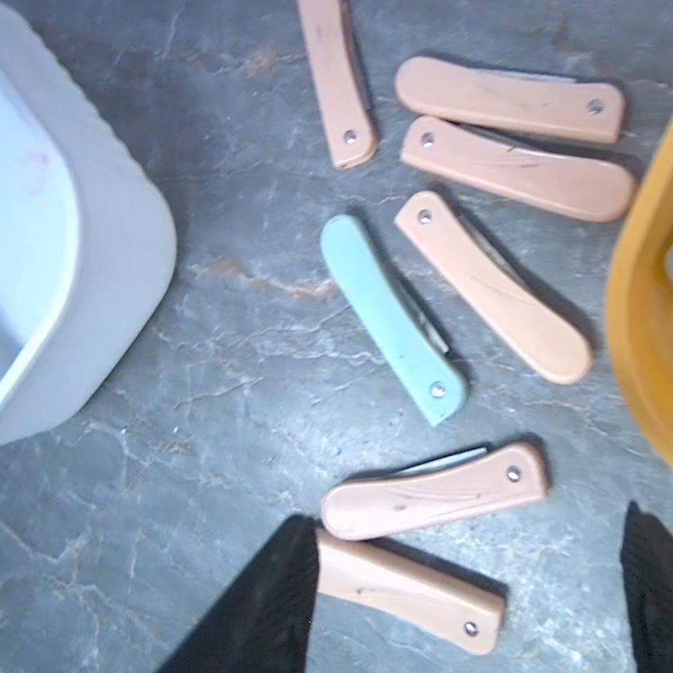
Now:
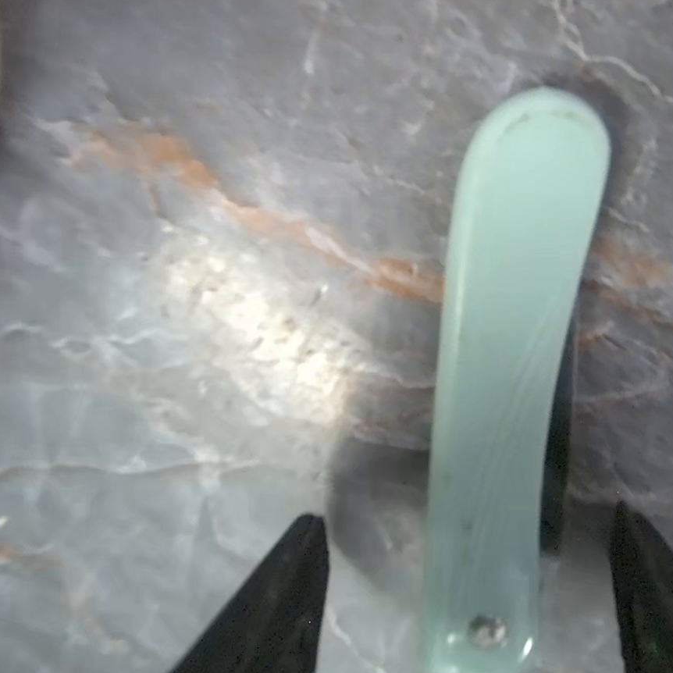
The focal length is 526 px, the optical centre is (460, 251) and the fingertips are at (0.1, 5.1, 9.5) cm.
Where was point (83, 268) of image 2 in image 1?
[202, 314]
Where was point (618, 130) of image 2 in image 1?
[364, 218]
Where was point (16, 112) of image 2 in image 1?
[182, 265]
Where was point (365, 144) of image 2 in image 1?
[285, 245]
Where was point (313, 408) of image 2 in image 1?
[280, 349]
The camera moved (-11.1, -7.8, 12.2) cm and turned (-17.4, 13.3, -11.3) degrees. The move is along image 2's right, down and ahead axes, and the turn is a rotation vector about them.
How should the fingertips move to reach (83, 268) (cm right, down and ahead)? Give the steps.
In image 1: (202, 314)
Lens distortion: small
With the camera's turn undone = (202, 314) rotated by (17.4, -13.3, 11.3) degrees = (25, 74)
Parallax in y = 74 − 268 = -194 px
Pixels from centre = 74 − 251 = -177 px
Depth = (focal length × move down − pixels from centre × move ahead) ÷ parallax = (526 × (-7.8) − (-177) × 12.2) ÷ (-194) = (-4102.8 − (-2159.4)) ÷ (-194) = -1943.4 ÷ (-194) = 10.0 cm
Right of the camera = (x − centre x) × depth ÷ focal length = (83 − 460) × 10.0 ÷ 526 = -7.2 cm
Down from the camera = (y − centre y) × depth ÷ focal length = (268 − 251) × 10.0 ÷ 526 = 0.3 cm
From the fingertips = (right, down, depth) − fingertips = (-7.2, 0.3, 10.0) − (0.1, 5.1, 9.5) = (-7.3, -4.8, 0.5) cm
Between the fingers? no
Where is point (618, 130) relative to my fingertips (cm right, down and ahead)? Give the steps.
In image 1: (364, 218)
Lens distortion: small
With the camera's turn undone = (364, 218) rotated by (17.4, -13.3, 11.3) degrees = (244, 5)
Parallax in x = 244 − 618 = -374 px
Pixels from centre = 244 − 460 = -216 px
Depth = (focal length × move right − pixels from centre × move ahead) ÷ parallax = (526 × (-11.1) − (-216) × 12.2) ÷ (-374) = (-5838.6 − (-2635.2)) ÷ (-374) = -3203.4 ÷ (-374) = 8.6 cm
Right of the camera ≈ 2.6 cm
Down from the camera ≈ -1.8 cm
From the fingertips = (right, down, depth) − fingertips = (2.6, -1.8, 8.6) − (0.1, 5.1, 9.5) = (2.5, -6.9, -0.9) cm
Between the fingers? no
